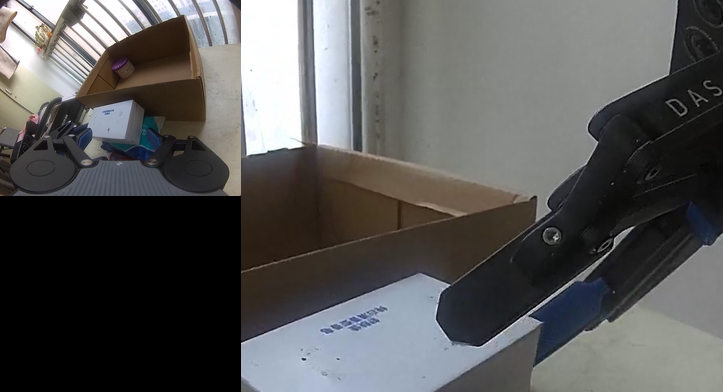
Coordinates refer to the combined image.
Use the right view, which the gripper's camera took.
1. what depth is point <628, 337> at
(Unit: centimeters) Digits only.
37.5
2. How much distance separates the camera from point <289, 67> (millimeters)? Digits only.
686
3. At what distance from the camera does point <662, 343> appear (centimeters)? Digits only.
37.1
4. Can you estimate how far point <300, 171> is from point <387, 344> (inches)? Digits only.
10.2
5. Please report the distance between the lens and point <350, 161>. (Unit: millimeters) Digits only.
359
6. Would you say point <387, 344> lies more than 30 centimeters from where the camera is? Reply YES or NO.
NO.
